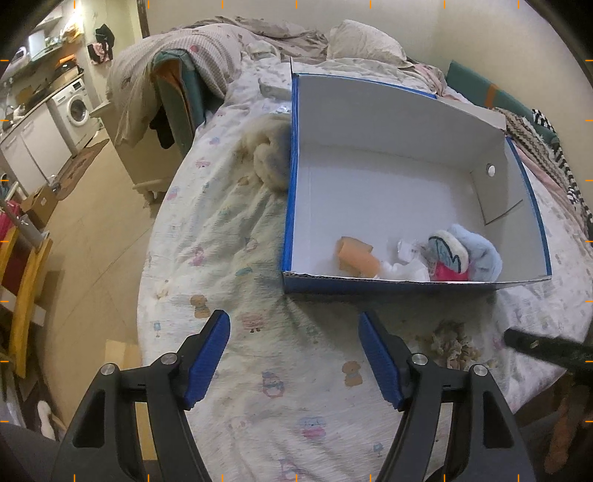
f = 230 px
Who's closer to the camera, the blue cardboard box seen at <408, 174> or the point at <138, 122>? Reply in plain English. In the depth comparison of the blue cardboard box seen at <408, 174> and the point at <138, 122>, the closer one is the blue cardboard box seen at <408, 174>.
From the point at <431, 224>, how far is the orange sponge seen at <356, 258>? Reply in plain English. The straight-line distance between the point at <431, 224> and the orange sponge seen at <356, 258> is 144mm.
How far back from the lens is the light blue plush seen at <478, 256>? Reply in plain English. The light blue plush seen at <478, 256> has a depth from the camera of 195mm.
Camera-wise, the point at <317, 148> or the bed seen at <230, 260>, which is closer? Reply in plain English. Out of the point at <317, 148> and the bed seen at <230, 260>, closest to the camera is the bed seen at <230, 260>.
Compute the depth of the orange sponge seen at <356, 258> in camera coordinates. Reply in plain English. The orange sponge seen at <356, 258> lies at roughly 235mm from the camera.
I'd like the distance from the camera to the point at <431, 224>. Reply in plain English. The camera depth at the point at <431, 224> is 280mm.
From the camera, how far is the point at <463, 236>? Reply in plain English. The z-distance from the camera to the point at <463, 236> is 214mm.
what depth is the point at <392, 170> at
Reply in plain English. Measured from the camera, the point at <392, 170> is 305mm away.
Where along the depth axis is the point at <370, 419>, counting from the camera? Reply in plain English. From the viewpoint of this photo, the point at <370, 419> is 170mm away.
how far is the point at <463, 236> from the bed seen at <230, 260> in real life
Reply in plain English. The distance of the bed seen at <230, 260> from the point at <463, 236> is about 280mm.
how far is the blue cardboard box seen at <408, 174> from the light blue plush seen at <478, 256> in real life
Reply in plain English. The Euclidean distance from the light blue plush seen at <478, 256> to the blue cardboard box seen at <408, 174> measures 168mm.
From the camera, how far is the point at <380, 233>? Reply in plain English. The camera sees the point at <380, 233> at a depth of 275mm.
